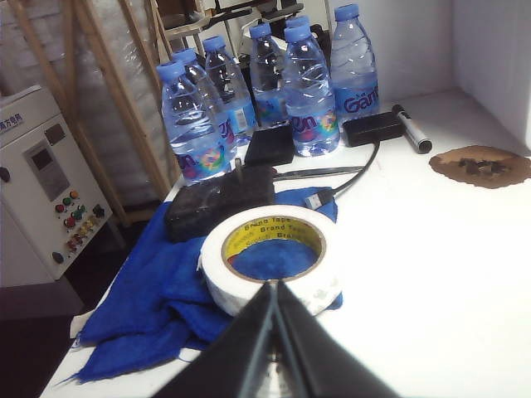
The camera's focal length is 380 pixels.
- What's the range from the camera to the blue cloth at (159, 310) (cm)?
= 31.9
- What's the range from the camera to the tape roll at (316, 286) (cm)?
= 27.3
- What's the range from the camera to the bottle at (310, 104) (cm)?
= 48.8
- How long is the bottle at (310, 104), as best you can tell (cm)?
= 16.5
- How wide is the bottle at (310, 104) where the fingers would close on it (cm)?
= 6.0
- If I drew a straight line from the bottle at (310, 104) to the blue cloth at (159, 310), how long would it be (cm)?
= 31.2
